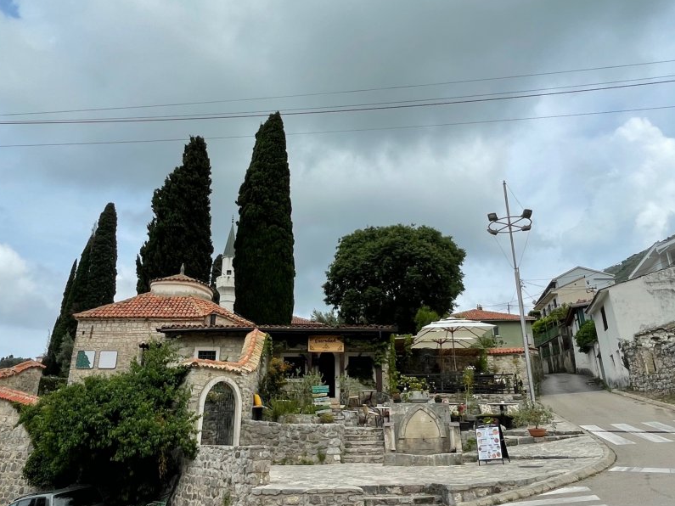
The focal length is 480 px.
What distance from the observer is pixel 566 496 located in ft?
28.1

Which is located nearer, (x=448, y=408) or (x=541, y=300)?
(x=448, y=408)

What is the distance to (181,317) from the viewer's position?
69.1ft

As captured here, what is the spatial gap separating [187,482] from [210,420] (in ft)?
9.75

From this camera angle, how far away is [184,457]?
11.5 m

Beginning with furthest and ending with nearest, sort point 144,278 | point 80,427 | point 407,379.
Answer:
1. point 144,278
2. point 407,379
3. point 80,427

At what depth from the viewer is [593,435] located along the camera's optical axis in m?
14.7

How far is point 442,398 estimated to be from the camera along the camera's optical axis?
60.8ft

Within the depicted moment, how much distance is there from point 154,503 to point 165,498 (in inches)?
10.2

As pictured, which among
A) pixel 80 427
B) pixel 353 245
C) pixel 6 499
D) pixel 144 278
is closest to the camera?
pixel 80 427

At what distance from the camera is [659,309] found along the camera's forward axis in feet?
78.9

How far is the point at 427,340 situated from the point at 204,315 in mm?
9986

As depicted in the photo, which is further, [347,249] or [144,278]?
[347,249]

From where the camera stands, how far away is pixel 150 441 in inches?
439

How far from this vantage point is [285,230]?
99.1ft

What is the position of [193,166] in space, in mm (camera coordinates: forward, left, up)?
(34319, 10466, 6222)

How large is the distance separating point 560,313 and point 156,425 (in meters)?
38.1

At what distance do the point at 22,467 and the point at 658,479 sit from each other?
16.0 meters

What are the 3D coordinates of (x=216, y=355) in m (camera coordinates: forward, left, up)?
(19.00, 4.82, -4.04)

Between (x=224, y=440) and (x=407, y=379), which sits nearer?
(x=224, y=440)

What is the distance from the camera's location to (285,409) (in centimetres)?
1606

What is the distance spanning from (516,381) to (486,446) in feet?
33.2

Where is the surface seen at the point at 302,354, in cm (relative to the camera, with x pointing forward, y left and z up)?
(2107, 154, -441)
